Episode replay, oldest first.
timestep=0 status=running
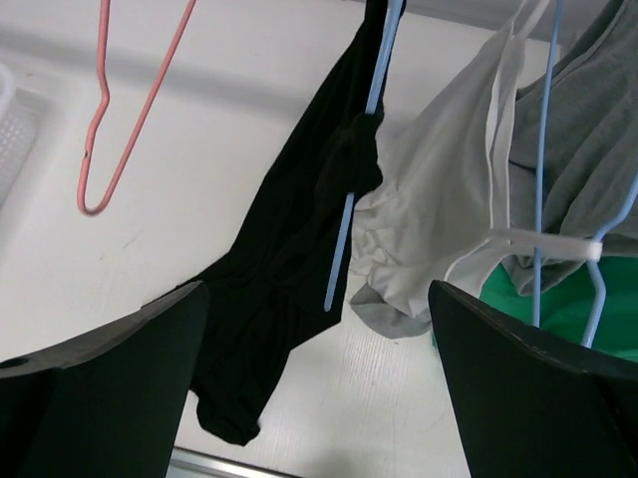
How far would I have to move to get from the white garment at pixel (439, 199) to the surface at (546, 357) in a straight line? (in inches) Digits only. 16.8
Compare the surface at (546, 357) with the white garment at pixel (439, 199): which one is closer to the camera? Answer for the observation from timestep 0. surface at (546, 357)
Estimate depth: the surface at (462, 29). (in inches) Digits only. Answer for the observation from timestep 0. 25.0
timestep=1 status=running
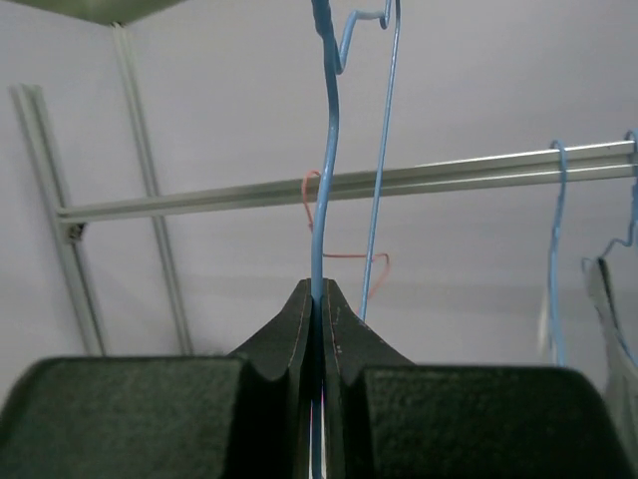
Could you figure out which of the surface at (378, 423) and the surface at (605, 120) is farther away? surface at (605, 120)
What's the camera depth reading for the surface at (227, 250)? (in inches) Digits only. 40.1
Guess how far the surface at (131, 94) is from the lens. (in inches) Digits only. 39.4
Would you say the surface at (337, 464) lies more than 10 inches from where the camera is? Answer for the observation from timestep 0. Yes.
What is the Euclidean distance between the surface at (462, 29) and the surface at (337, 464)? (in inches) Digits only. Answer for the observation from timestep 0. 26.8
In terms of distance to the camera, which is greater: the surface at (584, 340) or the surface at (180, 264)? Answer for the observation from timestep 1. surface at (180, 264)
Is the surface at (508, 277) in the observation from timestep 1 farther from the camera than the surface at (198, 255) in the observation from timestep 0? Yes.
